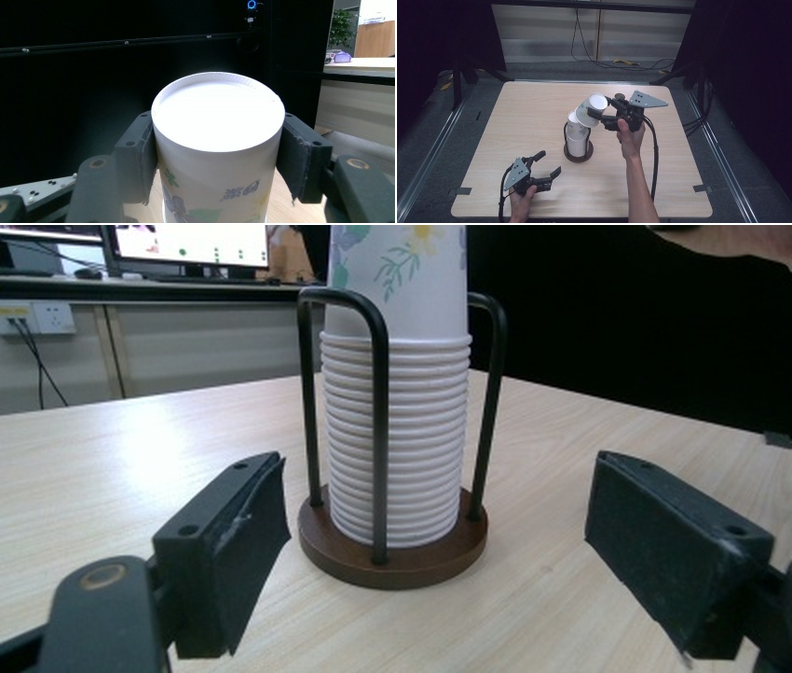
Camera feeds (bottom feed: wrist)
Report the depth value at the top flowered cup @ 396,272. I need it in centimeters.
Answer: I'd estimate 15.8 cm.
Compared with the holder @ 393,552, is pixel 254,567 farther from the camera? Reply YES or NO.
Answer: NO
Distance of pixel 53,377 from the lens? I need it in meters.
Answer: Looks like 1.227 m.
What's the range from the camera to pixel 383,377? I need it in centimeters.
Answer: 15.7 cm.
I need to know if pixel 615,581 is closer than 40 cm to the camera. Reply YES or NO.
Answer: YES
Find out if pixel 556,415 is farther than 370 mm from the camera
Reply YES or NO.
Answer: YES
